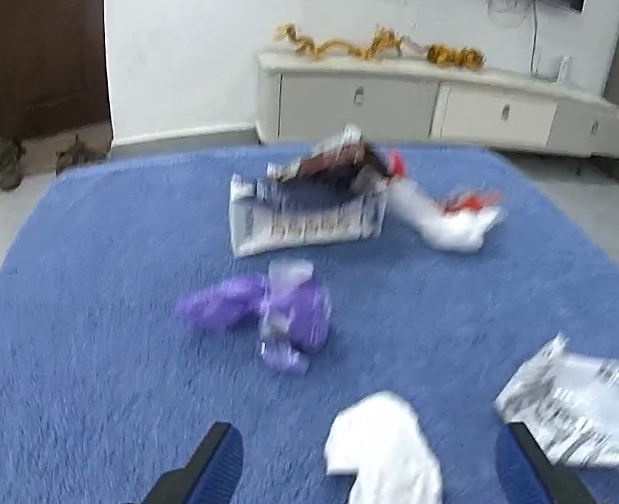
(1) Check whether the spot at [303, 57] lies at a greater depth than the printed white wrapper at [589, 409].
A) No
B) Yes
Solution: B
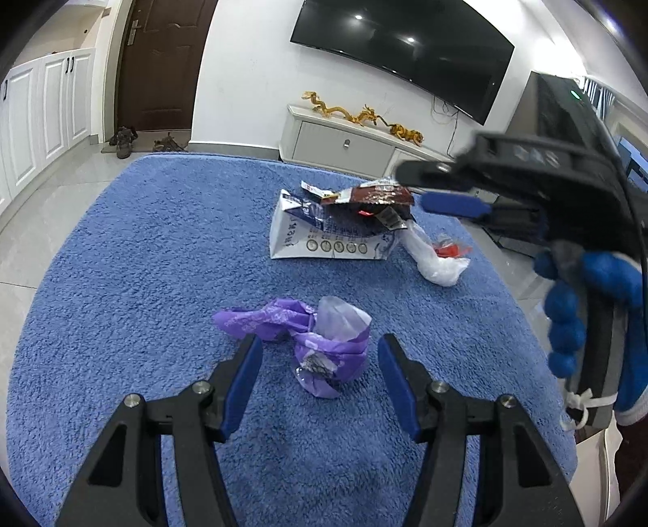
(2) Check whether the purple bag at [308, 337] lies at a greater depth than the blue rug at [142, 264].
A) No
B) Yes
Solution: A
